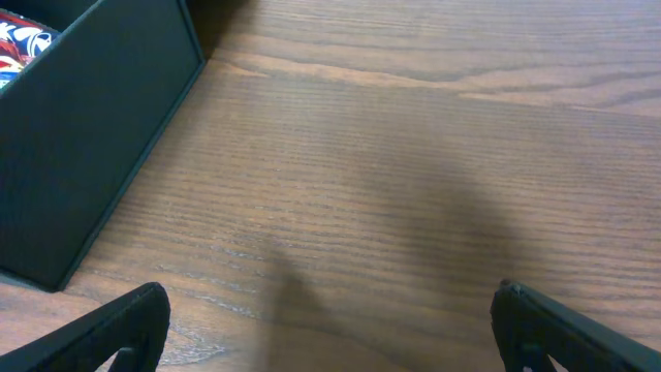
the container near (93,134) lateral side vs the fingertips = left
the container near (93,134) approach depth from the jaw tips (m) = 0.088
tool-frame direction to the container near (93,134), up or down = up
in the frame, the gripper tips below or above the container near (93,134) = below
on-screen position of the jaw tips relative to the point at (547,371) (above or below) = above
